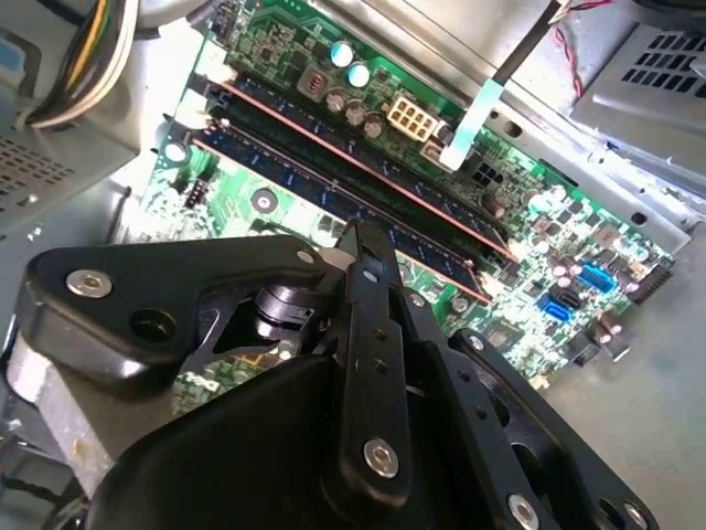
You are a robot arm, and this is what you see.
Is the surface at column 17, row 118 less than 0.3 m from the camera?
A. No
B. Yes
B.
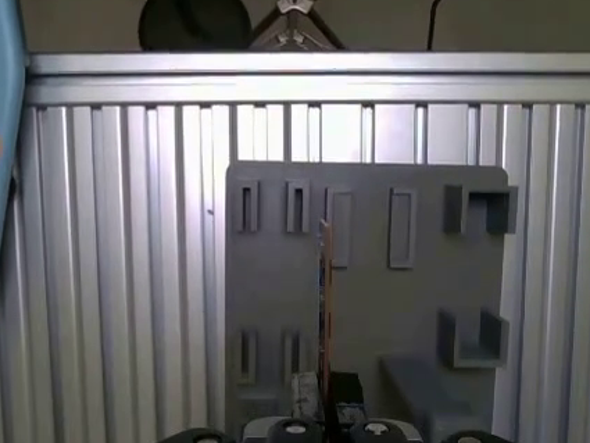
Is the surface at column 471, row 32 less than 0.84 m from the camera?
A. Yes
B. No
B.
